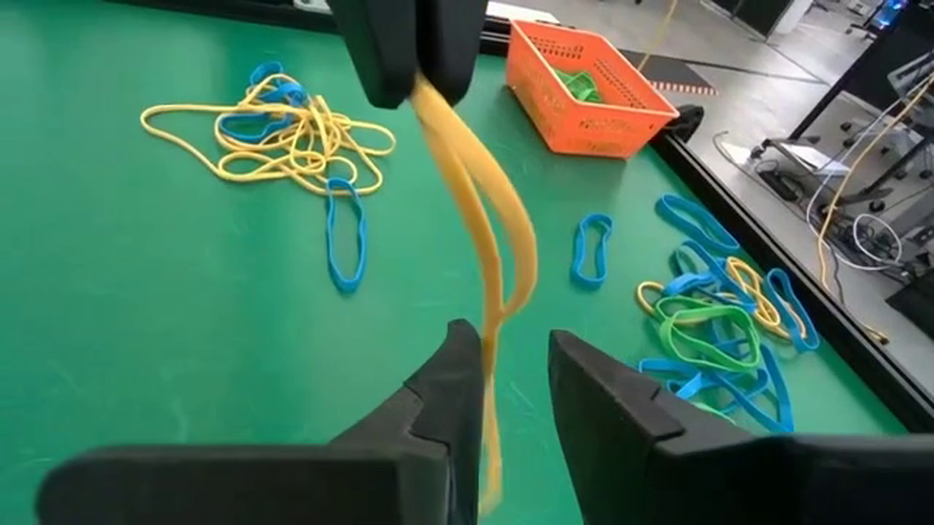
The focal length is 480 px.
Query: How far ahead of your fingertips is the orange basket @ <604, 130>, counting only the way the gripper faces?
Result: 31.5cm
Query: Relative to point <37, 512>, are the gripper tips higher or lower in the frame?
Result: higher
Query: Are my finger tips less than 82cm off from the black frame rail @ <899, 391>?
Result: yes
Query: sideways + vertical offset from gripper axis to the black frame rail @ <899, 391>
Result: right 26.9cm and down 13.0cm
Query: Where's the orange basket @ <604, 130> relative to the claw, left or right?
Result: right
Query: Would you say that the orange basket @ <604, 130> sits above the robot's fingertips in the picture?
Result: yes
